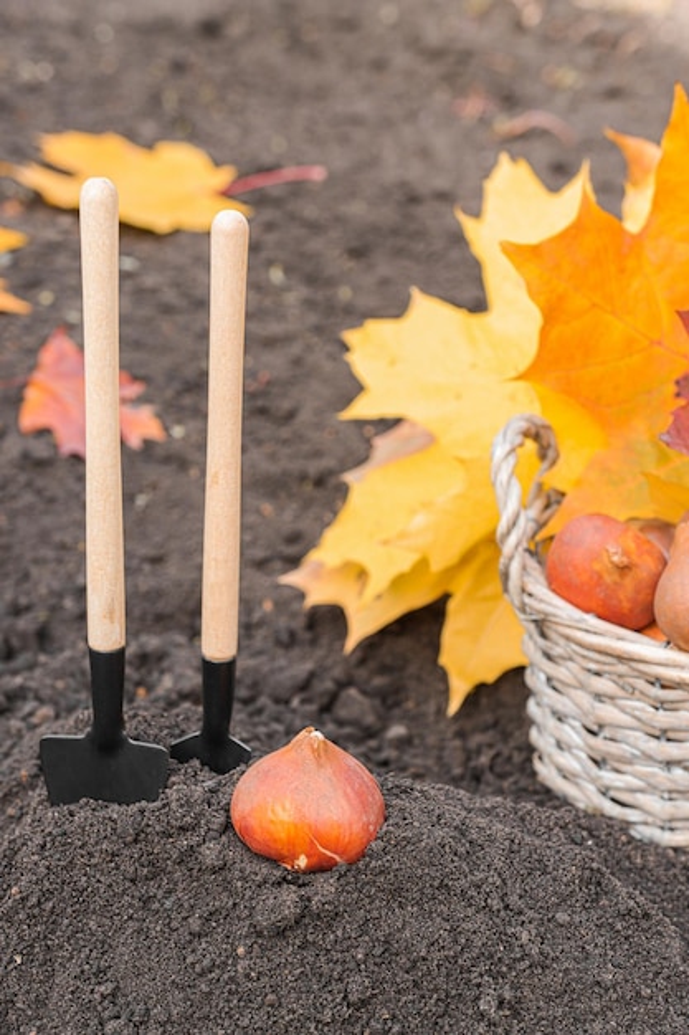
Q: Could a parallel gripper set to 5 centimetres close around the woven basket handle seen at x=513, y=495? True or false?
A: True.
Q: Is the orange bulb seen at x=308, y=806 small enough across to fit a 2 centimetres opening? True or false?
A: False.
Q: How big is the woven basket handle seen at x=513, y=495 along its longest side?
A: 6.3 centimetres.
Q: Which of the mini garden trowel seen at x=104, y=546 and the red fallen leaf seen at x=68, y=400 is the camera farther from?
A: The red fallen leaf.
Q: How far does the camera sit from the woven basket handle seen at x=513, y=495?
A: 66.3 centimetres.
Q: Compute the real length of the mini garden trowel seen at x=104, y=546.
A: 19.2 centimetres.
